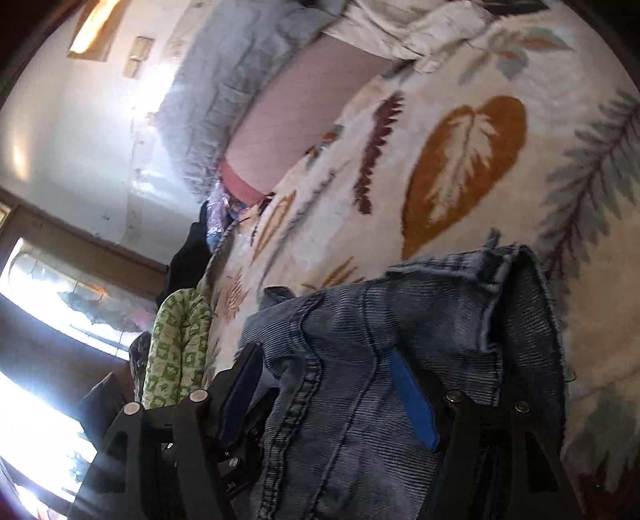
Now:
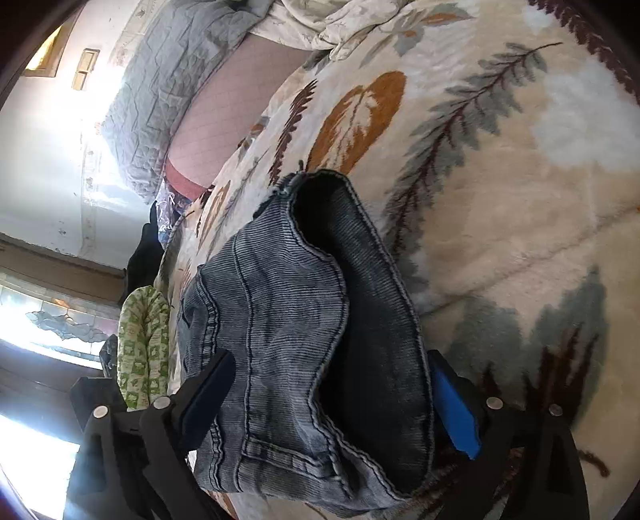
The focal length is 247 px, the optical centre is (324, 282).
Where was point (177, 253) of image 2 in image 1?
[227, 259]
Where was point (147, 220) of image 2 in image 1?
[196, 219]
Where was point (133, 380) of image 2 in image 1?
[162, 384]
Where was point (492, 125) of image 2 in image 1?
[629, 192]
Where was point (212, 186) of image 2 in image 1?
[272, 194]
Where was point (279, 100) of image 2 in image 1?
[355, 108]
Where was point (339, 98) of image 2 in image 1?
[441, 115]
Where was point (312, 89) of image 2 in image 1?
[399, 101]
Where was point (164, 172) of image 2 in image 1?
[220, 171]
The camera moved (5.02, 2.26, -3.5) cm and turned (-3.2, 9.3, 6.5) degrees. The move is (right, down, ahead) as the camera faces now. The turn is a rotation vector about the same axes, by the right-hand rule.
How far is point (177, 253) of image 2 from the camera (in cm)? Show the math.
Match in image 1: (227, 259)
Lens distortion: too large to triangulate
Depth by eye ≈ 63.8 cm
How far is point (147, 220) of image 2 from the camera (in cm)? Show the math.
Match in image 1: (196, 219)
Lens distortion: too large to triangulate
Depth by eye ≈ 95.4 cm
